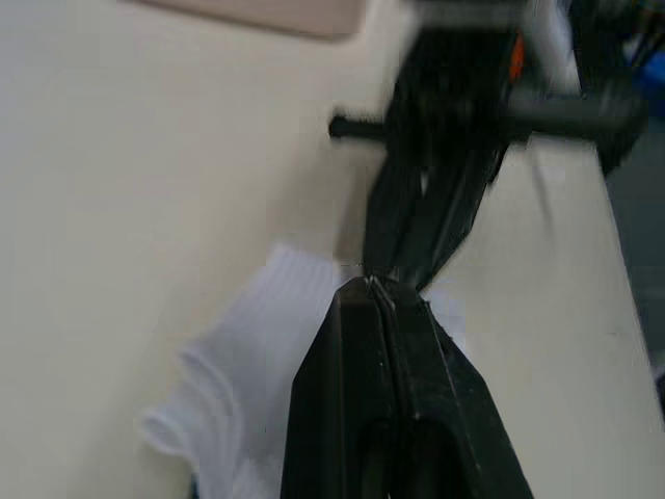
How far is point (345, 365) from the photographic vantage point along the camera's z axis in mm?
63

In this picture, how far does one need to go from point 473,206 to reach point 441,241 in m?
0.020

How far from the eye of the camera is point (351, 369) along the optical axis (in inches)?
2.45

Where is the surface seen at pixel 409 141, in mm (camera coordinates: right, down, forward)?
(28, -39, 146)

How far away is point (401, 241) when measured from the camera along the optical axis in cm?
13.0

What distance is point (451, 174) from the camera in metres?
0.137

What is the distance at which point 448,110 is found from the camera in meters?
0.144

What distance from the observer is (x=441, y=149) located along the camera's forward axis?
14.3 centimetres

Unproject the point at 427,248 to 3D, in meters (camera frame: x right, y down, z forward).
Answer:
(0.030, 0.000, 0.127)

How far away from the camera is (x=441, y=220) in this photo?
0.421 feet

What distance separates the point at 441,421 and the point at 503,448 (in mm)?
10

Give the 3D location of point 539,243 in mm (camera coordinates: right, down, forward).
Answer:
(109, -3, 211)

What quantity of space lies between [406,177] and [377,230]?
0.022m

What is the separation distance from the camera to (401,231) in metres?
0.131

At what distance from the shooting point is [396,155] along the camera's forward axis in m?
0.149

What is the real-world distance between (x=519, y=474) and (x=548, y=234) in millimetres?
190
